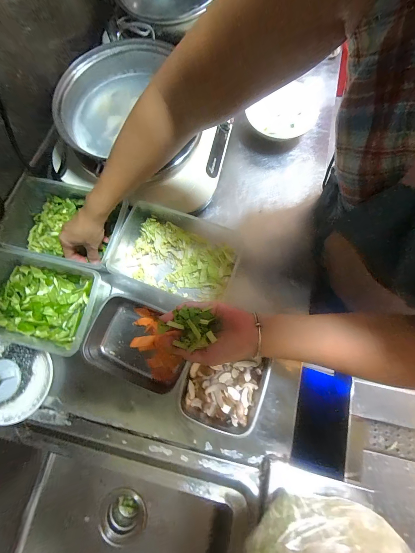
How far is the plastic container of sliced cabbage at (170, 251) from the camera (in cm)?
48.1
